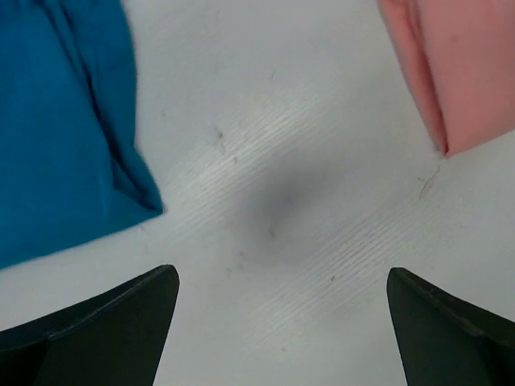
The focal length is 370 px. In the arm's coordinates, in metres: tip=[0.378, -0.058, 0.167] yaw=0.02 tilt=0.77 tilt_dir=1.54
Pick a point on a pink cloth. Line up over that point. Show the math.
Pink cloth: pixel (490, 65)
Where the gripper would land: (279, 232)
Error right in the picture ~ 0.146 m
Error up in the picture ~ 0.122 m
Picture right, in the arm's axes = (cos(yaw), sin(yaw)) = (cos(0.02), sin(0.02)) = (1.000, 0.020)
Picture up, in the arm's axes = (-sin(yaw), cos(yaw)) = (-0.020, 1.000)
Move = error right * picture right + error up * picture up = 0.146 * (1.000, 0.020) + 0.122 * (-0.020, 1.000) = (0.144, 0.125) m
Target = tip + move = (0.378, -0.058) + (0.144, 0.125) = (0.522, 0.067) m
Length of the move = sqrt(0.144**2 + 0.125**2) = 0.191 m
Lined up to begin with (within 0.02 m)? 0.191 >= 0.02, so no
